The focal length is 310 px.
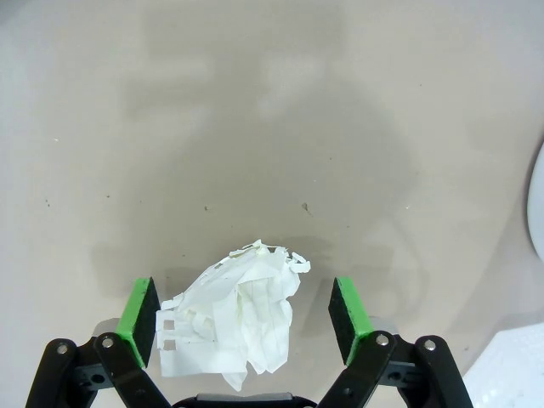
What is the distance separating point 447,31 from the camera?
0.104m

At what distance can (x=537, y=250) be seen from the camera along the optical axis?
154 millimetres

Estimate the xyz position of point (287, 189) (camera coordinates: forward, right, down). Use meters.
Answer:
(0.131, 0.007, -0.009)

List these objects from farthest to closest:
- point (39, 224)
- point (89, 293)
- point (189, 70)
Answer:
1. point (89, 293)
2. point (39, 224)
3. point (189, 70)

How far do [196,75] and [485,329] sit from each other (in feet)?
0.854

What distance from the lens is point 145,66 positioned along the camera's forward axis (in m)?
0.105

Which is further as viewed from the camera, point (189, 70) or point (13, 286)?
point (13, 286)

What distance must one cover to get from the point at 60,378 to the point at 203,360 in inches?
2.58

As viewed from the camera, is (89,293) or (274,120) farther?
(89,293)

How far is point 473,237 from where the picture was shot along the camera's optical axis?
151mm

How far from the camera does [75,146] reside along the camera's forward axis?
0.377 feet

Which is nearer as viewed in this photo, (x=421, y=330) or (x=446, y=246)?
(x=446, y=246)

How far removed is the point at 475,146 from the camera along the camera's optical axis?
0.128 meters

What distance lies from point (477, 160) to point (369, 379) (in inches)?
4.65

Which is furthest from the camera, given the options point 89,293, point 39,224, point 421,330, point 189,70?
point 421,330

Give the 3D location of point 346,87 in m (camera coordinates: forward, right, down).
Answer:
(0.114, 0.029, -0.049)

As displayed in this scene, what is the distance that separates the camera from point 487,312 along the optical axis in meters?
0.183

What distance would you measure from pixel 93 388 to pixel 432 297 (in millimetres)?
182

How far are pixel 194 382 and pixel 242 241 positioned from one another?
0.122m

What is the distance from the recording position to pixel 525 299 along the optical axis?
18.5 centimetres

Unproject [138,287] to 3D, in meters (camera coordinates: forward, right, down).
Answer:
(0.123, -0.058, 0.033)

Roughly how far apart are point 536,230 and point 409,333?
10.8 centimetres

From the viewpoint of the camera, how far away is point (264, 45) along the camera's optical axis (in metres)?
0.105
